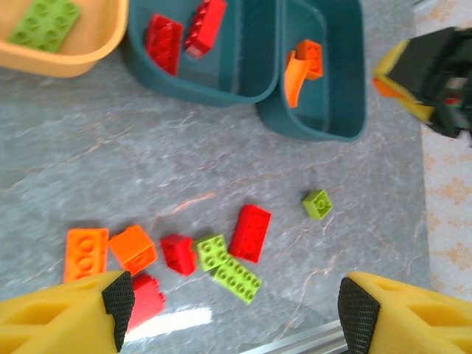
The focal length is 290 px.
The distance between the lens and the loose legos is 343 mm.
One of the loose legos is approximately 38 mm in width.
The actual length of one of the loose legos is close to 64 mm.
